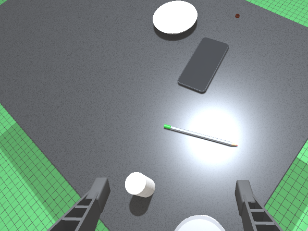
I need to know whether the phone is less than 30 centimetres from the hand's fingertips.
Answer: nope
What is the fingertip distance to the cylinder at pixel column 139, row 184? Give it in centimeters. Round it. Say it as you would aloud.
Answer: twenty-two centimetres
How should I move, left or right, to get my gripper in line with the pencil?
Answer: right
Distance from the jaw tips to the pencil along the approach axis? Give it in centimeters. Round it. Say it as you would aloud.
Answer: twenty-five centimetres
